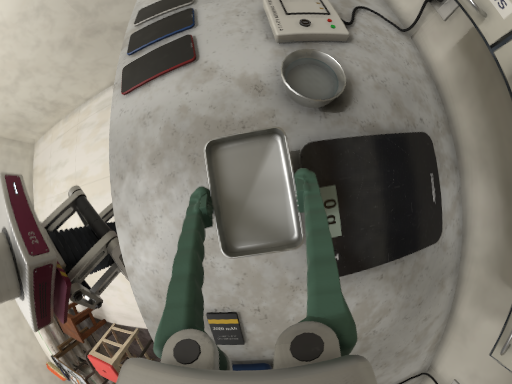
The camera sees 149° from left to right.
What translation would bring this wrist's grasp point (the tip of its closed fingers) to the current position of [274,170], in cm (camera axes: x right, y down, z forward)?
(2.0, -1.8, 0.5)

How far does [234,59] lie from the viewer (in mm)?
242

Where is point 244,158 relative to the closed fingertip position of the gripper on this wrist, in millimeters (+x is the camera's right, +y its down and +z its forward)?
(-8, -30, 7)

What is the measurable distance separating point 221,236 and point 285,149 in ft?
0.323

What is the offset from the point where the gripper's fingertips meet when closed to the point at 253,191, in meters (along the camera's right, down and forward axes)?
(0.000, 0.001, 0.006)

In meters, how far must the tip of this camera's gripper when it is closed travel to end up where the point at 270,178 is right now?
0.020

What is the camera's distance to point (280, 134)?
0.573 feet

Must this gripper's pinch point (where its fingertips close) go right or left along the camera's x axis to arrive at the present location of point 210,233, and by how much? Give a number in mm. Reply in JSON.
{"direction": "left", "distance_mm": 56}

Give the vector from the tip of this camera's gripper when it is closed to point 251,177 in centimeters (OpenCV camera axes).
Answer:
(-0.2, -1.2, 0.7)

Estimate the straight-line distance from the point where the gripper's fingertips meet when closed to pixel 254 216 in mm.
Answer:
25

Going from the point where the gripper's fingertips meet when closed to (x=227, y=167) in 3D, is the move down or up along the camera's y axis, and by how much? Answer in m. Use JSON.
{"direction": "up", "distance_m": 0.022}

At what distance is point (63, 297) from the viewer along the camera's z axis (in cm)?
22.8

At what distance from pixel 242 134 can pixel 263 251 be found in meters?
0.106

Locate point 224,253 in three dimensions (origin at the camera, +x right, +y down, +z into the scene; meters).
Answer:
(-0.028, 0.055, 0.167)

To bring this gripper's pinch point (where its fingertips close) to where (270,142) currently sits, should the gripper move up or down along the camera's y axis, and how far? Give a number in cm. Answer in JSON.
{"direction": "up", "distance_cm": 4.5}

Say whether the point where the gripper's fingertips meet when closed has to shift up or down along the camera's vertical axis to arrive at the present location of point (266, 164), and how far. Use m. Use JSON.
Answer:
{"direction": "up", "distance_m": 0.024}

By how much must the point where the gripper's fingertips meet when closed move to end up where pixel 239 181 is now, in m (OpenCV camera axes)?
(-0.013, -0.008, 0.007)

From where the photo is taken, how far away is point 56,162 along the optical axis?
1210mm

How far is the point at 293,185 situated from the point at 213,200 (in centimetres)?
7.1

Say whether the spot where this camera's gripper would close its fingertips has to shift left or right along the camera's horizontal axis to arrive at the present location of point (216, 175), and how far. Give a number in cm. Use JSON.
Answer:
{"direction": "left", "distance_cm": 3.5}
